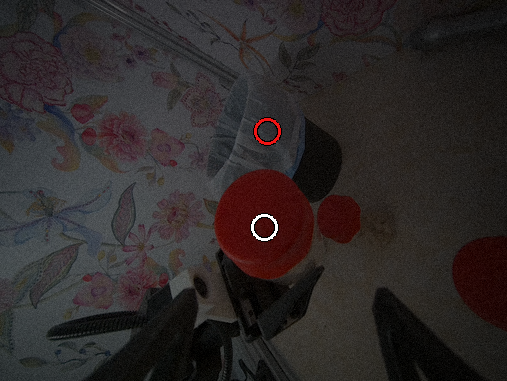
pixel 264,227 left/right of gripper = left
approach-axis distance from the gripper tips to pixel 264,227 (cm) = 4.3
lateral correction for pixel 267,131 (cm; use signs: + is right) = -3.3
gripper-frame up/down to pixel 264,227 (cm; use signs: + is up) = 0.7
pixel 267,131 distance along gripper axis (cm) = 30.4
